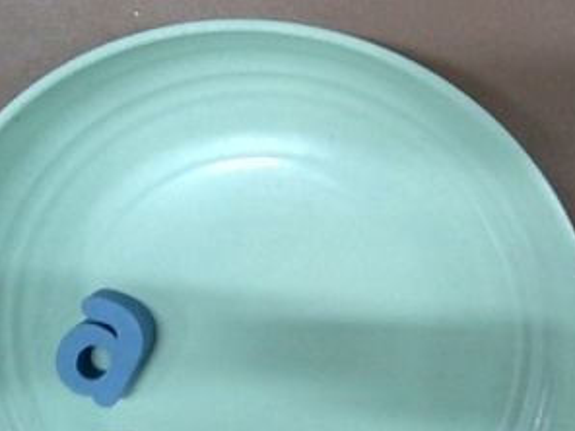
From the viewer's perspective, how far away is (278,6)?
224 millimetres

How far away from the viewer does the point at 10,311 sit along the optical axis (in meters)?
0.246

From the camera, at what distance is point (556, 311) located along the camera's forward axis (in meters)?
0.210

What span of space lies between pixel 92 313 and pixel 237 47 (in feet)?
0.308

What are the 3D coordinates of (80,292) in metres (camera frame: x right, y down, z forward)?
(-0.063, 0.024, 0.246)

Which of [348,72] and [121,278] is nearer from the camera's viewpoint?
[348,72]

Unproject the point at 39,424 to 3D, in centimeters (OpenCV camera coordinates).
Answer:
(-7.6, 6.6, 25.3)

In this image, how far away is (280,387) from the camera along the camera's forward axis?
243 mm

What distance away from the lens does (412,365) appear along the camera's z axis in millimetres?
234

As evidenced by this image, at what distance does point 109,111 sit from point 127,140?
10mm

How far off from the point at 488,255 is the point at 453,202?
0.063 ft

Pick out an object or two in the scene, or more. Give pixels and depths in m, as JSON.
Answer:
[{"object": "green plate", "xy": [403, 146], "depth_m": 0.219}]

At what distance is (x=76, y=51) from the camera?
23.7 cm

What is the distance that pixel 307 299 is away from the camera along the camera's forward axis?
23.6 centimetres

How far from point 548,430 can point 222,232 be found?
0.115 meters

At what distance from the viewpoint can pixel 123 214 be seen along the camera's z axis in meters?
0.239

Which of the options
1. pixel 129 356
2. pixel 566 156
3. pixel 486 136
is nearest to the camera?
pixel 486 136

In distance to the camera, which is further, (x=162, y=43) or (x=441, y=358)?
(x=441, y=358)
